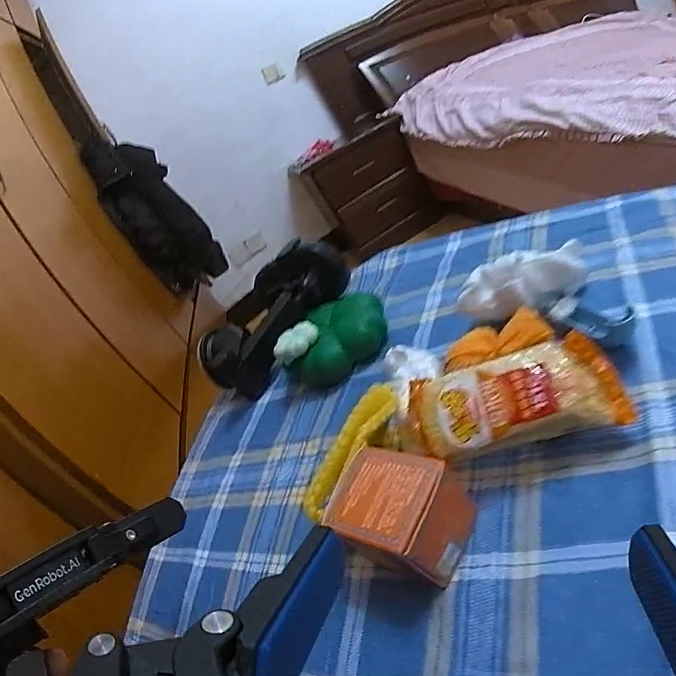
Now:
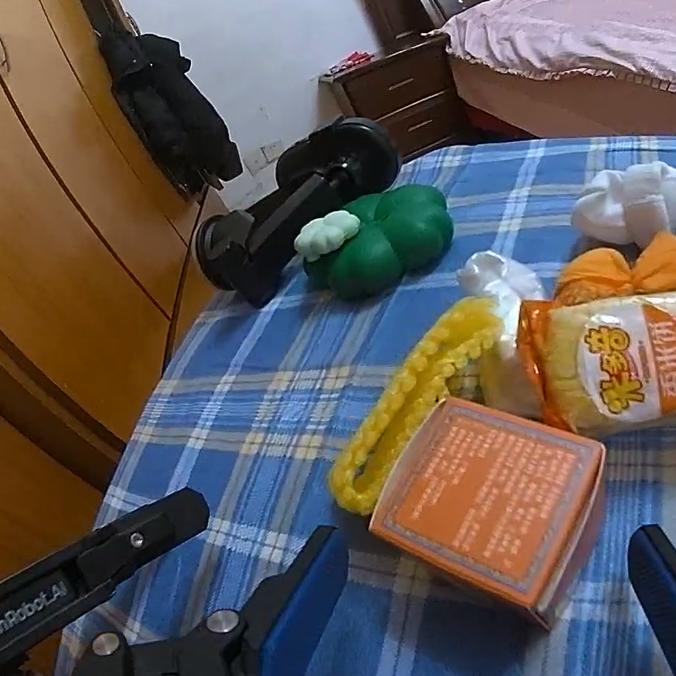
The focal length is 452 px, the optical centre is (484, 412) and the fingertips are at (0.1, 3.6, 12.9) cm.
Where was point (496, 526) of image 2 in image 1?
[383, 512]
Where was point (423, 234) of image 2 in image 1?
[364, 334]
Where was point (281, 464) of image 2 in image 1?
[279, 510]
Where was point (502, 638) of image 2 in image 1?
[416, 597]
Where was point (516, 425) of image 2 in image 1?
[398, 457]
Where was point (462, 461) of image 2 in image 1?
[368, 481]
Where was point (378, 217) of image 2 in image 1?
[332, 323]
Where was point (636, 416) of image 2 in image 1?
[477, 443]
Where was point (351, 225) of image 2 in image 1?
[312, 334]
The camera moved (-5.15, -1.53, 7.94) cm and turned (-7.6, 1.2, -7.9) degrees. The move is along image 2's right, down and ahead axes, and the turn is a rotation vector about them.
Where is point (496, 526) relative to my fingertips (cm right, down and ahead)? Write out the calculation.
Same point in image 1: (383, 512)
Lens distortion: small
Corrected for the turn = (383, 512) rotated by (7.6, -1.2, 7.9) degrees = (366, 436)
Shift in x = 366 - 496 = -130 px
Pixels from centre = 366 - 484 = -118 px
Depth = (focal length · move right - pixels from centre · move ahead) / shift = (452 · (-5.15) - (-118) · 7.94) / (-130) = (-2327.8 - (-936.92)) / (-130) = -1390.88 / (-130) = 10.7 cm
Right of the camera = (x - centre x) · depth / focal length = (496 - 484) · 10.7 / 452 = 0.3 cm
Down from the camera = (y - centre y) · depth / focal length = (526 - 412) · 10.7 / 452 = 2.7 cm
Offset = (right, down, depth) - fingertips = (0.3, 2.7, 10.7) - (0.1, 3.6, 12.9) = (0.2, -0.9, -2.2) cm
Would closing now pinch that exact spot? maybe
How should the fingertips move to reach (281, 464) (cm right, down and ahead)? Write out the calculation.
Same point in image 1: (279, 510)
Lens distortion: too large to triangulate
Depth ≈ 18.9 cm
Right of the camera ≈ -9.2 cm
Down from the camera ≈ 2.3 cm
Offset = (right, down, depth) - fingertips = (-9.2, 2.3, 18.9) - (0.1, 3.6, 12.9) = (-9.3, -1.3, 6.0) cm
Would closing now pinch that exact spot? no
